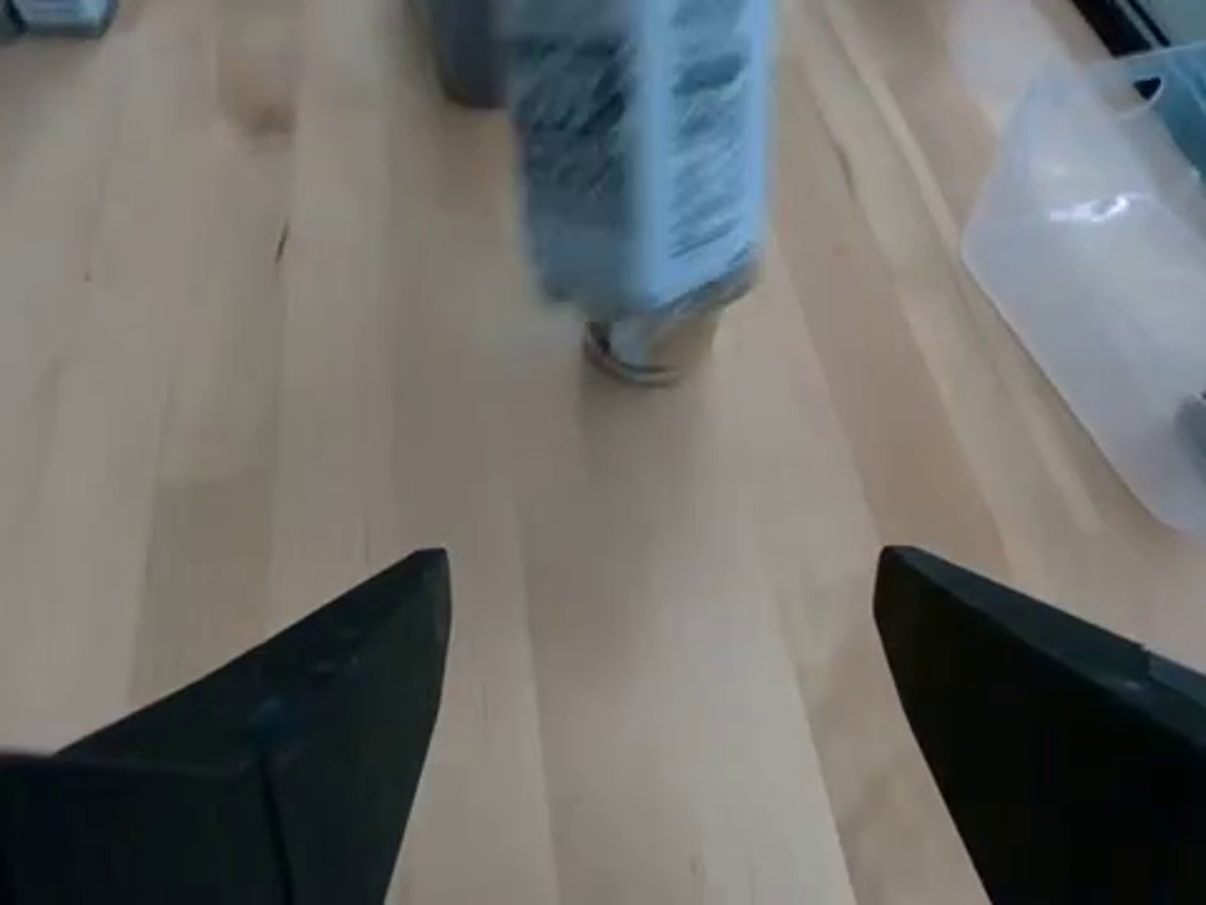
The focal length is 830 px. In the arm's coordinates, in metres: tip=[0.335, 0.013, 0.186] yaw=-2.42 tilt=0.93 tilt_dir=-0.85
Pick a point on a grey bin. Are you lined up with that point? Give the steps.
Grey bin: at (478, 86)
Spot straight below the gripper: (622, 827)
Gap right in the image ≈ -0.069 m
Gap up in the image ≈ 0.351 m
Image right, in the arm's axes = (cos(yaw), sin(yaw)) = (cos(-2.42), sin(-2.42)) = (-0.751, -0.661)
Image up, in the arm's axes = (-sin(yaw), cos(yaw)) = (0.661, -0.751)
Move = gap right × image right + gap up × image up = -0.069 × (-0.751, -0.661) + 0.351 × (0.661, -0.751) = (0.284, -0.218) m
New position = tip + move = (0.335, 0.013) + (0.284, -0.218) = (0.619, -0.205) m
Distance to move = √(0.284² + (-0.218)²) = 0.358 m
Lined up (within 0.02 m)? 0.358 ≥ 0.02, so no
